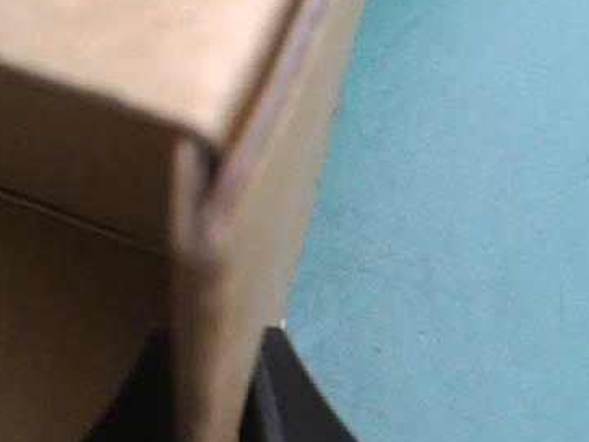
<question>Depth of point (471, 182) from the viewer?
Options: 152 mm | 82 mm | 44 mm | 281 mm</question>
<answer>281 mm</answer>
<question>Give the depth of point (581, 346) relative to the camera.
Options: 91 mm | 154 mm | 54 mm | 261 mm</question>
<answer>261 mm</answer>
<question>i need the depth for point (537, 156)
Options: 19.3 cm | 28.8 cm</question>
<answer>28.8 cm</answer>
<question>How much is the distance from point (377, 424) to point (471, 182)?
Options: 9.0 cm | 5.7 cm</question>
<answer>9.0 cm</answer>
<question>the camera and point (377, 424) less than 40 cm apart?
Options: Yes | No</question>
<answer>Yes</answer>
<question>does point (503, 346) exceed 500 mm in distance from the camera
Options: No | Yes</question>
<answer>No</answer>
